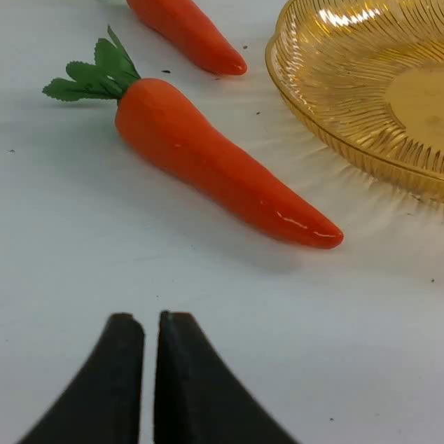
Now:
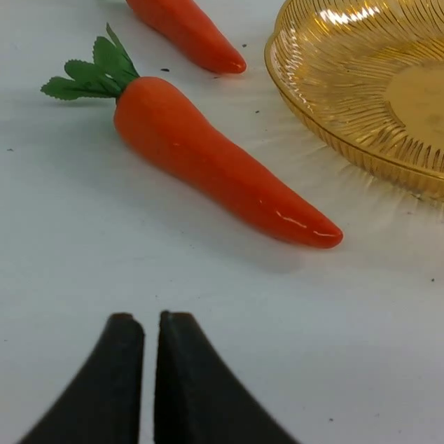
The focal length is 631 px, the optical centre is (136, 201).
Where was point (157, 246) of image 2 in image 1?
[158, 247]
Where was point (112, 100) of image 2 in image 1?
[113, 101]
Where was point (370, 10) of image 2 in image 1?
[370, 12]
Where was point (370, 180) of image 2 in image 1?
[370, 181]
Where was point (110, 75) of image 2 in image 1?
[111, 76]
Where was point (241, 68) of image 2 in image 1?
[242, 69]
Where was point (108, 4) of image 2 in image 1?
[109, 6]
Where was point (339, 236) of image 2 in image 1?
[339, 237]
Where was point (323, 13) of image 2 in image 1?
[324, 15]
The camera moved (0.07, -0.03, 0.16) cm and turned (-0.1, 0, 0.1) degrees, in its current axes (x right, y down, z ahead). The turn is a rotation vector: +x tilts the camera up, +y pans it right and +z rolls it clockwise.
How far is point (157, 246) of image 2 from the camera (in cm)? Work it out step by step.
Same point in image 1: (158, 247)
Lens distortion: small
With the camera's turn undone = (158, 247) rotated by (0.1, 0, -0.1) degrees = (158, 246)
Disparity in x = 158 - 157 = 1 px, too small to triangulate
Depth by eye ≈ 30.6 cm
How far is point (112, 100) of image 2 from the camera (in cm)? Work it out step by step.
Same point in image 1: (113, 101)
Lens distortion: small
With the camera's turn undone = (113, 101) rotated by (0.1, 0, -0.1) degrees = (113, 100)
Disparity in x = 113 - 112 = 1 px, too small to triangulate
Depth by eye ≈ 40.8 cm
